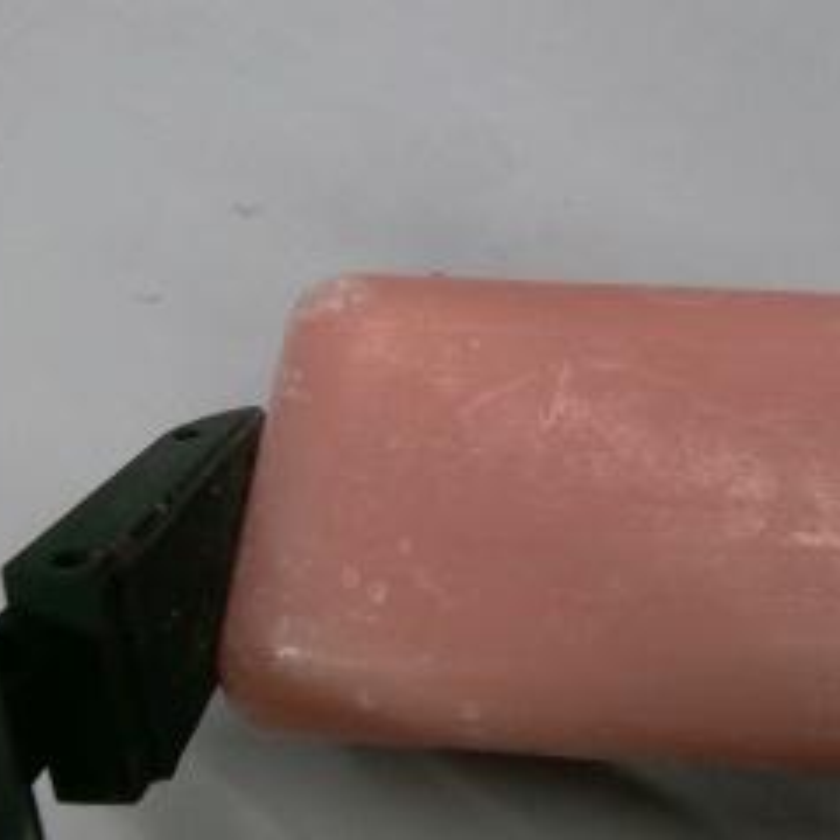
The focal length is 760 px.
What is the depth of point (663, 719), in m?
0.07
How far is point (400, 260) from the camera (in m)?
0.13
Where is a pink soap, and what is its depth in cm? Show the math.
Position in the image: (607, 551)
Opposite edges: (602, 753), (631, 289)
Size in the image = √((631 − 602)² + (753 − 289)²) = 465 px
Physical size ≈ 4.7 cm
Depth = focal length × physical size / size in the image = 760 × 4.7 / 465 = 7.7 cm
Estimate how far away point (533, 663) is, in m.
0.07
